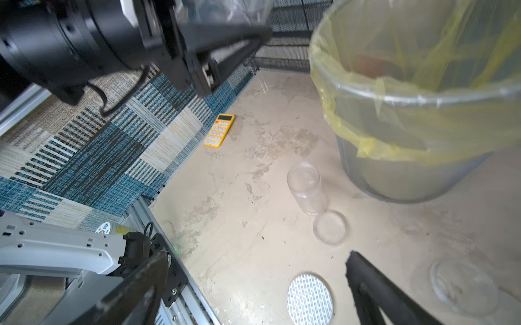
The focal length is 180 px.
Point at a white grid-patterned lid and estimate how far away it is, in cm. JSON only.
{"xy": [310, 299], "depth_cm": 34.2}
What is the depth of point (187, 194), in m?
0.621
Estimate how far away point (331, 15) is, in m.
0.277
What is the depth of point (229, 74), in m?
0.186
